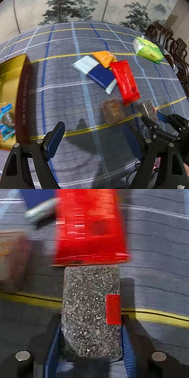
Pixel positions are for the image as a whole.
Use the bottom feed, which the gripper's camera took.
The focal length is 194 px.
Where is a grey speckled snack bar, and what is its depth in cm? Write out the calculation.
Pixel: (91, 311)
Endpoints: (62, 315), (120, 313)
Span in pixels = √((120 - 62)² + (315 - 313)²) = 58 px
Actual span ≈ 3.3 cm
Distance from the camera = focal length × actual span / span in pixels = 194 × 3.3 / 58 = 11.0 cm
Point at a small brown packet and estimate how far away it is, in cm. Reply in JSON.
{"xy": [5, 257], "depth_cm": 13.6}
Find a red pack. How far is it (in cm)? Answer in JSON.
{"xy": [90, 210], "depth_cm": 15.7}
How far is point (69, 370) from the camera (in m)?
0.12
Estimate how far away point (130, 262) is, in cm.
15.5
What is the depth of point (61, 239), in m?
0.15
